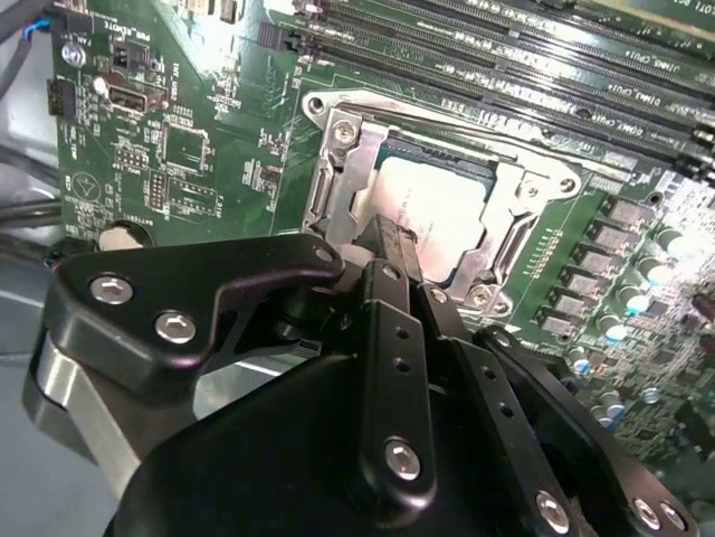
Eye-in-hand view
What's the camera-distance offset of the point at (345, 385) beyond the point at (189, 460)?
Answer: 2.6 cm.
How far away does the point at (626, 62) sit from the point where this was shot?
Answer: 14.0 cm.
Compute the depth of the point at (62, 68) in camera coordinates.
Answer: 16.1 cm.
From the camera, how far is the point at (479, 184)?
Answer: 15.8 cm.
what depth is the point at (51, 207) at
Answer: 20.2 cm.
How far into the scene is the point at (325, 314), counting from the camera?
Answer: 11.4 cm.
